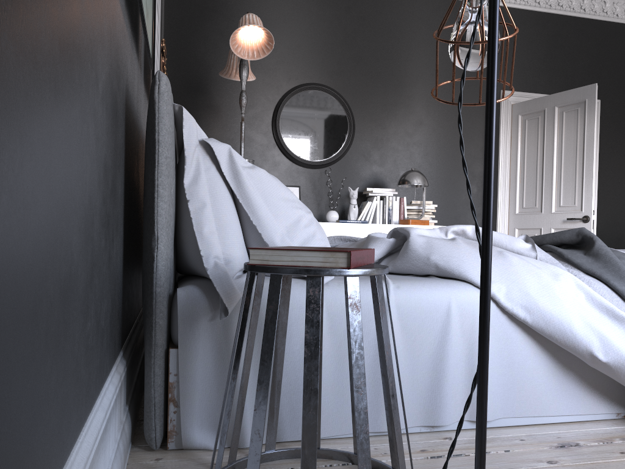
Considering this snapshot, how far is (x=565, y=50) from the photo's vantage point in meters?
6.63

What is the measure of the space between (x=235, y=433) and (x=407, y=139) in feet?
16.4

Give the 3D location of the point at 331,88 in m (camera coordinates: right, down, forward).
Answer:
(0.20, -1.71, 5.90)

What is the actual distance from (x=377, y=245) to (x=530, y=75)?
5.10 meters

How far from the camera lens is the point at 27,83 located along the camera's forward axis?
0.69 meters

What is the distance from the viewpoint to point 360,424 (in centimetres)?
130

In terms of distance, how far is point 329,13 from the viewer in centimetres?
591

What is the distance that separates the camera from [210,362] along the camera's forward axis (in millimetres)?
1877

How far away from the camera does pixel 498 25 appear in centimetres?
66

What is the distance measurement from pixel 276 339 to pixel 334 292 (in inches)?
14.2

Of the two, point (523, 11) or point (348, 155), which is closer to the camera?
point (348, 155)

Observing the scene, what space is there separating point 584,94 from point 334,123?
2.62 m

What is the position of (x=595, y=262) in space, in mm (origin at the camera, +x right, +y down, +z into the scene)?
(1232, 74, 2356)

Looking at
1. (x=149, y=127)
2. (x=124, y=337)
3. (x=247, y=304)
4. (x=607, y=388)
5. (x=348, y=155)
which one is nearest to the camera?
(x=247, y=304)

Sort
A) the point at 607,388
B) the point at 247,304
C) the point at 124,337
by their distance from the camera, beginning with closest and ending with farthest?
1. the point at 247,304
2. the point at 124,337
3. the point at 607,388

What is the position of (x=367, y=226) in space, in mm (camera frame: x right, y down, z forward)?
(549, -189, 5379)

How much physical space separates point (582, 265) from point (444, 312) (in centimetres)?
72

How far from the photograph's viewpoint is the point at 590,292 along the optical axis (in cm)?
215

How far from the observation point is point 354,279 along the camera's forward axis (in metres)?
1.35

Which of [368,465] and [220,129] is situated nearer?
[368,465]

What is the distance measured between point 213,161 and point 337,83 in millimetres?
4237

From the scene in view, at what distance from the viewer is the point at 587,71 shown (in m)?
6.72

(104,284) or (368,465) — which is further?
(104,284)
